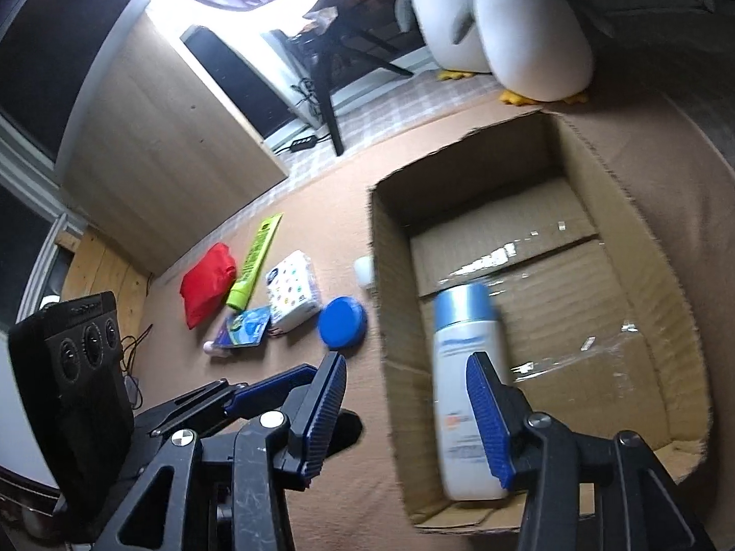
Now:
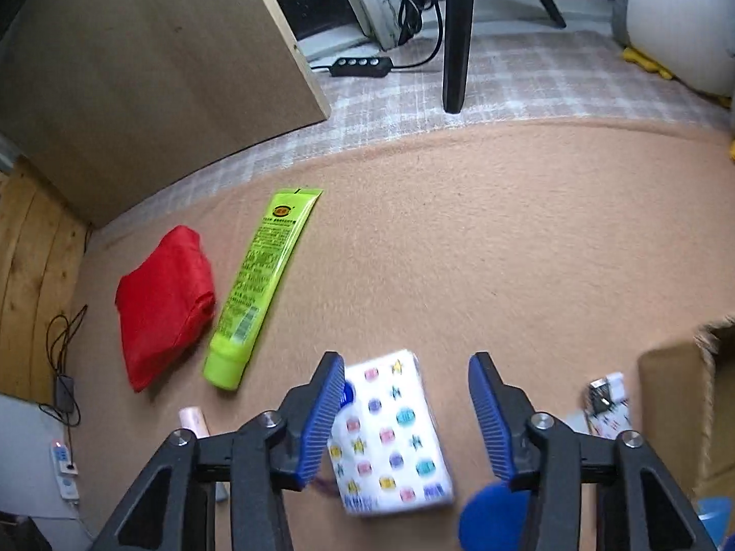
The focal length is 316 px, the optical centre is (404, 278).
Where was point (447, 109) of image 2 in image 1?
[337, 155]
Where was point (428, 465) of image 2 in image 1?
[300, 287]
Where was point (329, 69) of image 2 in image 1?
[290, 148]
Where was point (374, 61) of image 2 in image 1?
[309, 138]
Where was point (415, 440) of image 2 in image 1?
[296, 280]
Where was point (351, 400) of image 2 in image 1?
[277, 274]
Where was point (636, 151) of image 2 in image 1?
[423, 135]
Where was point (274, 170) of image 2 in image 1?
[264, 208]
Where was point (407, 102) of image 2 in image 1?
[322, 157]
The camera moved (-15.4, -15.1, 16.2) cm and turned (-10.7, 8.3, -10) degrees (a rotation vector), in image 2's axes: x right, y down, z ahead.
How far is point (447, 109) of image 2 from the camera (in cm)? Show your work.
Match in image 1: (337, 155)
Lens distortion: too large to triangulate
Depth by eye: about 21.9 cm
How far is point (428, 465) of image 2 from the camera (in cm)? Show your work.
Match in image 1: (300, 287)
Lens distortion: too large to triangulate
Depth by eye: about 12.2 cm
